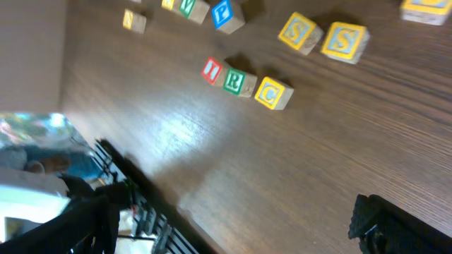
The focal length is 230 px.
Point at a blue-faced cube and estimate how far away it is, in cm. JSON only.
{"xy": [227, 11], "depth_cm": 30.4}
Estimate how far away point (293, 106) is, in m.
0.286
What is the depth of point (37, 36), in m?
0.703
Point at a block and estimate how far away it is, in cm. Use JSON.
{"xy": [301, 34], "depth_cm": 24.5}
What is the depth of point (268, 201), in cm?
31.6
